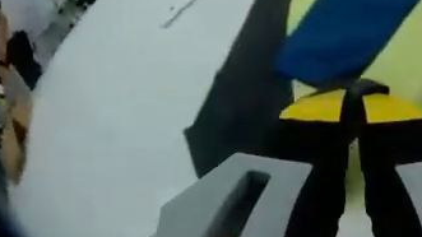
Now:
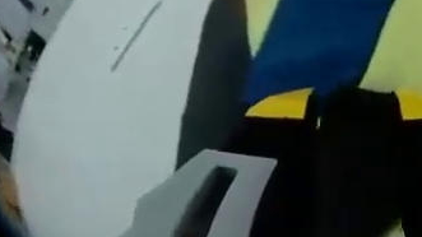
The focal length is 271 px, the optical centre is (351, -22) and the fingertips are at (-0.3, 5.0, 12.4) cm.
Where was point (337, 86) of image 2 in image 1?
[343, 71]
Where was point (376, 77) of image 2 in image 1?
[377, 71]
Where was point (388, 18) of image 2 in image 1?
[401, 25]
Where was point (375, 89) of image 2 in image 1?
[375, 81]
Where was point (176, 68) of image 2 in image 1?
[219, 35]
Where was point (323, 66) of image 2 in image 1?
[338, 55]
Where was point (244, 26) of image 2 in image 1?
[286, 11]
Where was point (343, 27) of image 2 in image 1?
[363, 26]
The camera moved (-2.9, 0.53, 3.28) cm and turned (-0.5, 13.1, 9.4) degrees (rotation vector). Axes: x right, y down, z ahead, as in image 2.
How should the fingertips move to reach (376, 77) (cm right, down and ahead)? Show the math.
Same point in image 1: (377, 71)
Lens distortion: small
Corrected for the turn = (377, 71) rotated by (0.5, -13.1, -9.4) degrees = (330, 68)
Shift in x = 330 − 376 = -46 px
Pixels from centre = 330 − 351 = -21 px
Depth = (focal length × move right − pixels from centre × move ahead) ÷ shift = (271 × (-2.9) − (-21) × 3.28) ÷ (-46) = (-785.9 − (-68.88)) ÷ (-46) = -717.02 ÷ (-46) = 15.6 cm
Right of the camera ≈ 1.5 cm
Down from the camera ≈ 5.9 cm
From the fingertips = (right, down, depth) − fingertips = (1.5, 5.9, 15.6) − (-0.3, 5.0, 12.4) = (1.8, 0.9, 3.2) cm
If I closed now, would that point be between the fingertips? no
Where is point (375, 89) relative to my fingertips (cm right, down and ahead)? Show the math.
Same point in image 1: (375, 81)
Lens distortion: small
Corrected for the turn = (375, 81) rotated by (0.5, -13.1, -9.4) degrees = (329, 78)
Shift in x = 329 − 375 = -46 px
Pixels from centre = 329 − 351 = -22 px
Depth = (focal length × move right − pixels from centre × move ahead) ÷ shift = (271 × (-2.9) − (-22) × 3.28) ÷ (-46) = (-785.9 − (-72.16)) ÷ (-46) = -713.74 ÷ (-46) = 15.5 cm
Right of the camera ≈ 1.5 cm
Down from the camera ≈ 6.8 cm
From the fingertips = (right, down, depth) − fingertips = (1.5, 6.8, 15.5) − (-0.3, 5.0, 12.4) = (1.8, 1.8, 3.1) cm
If I closed now, would that point be between the fingertips? no
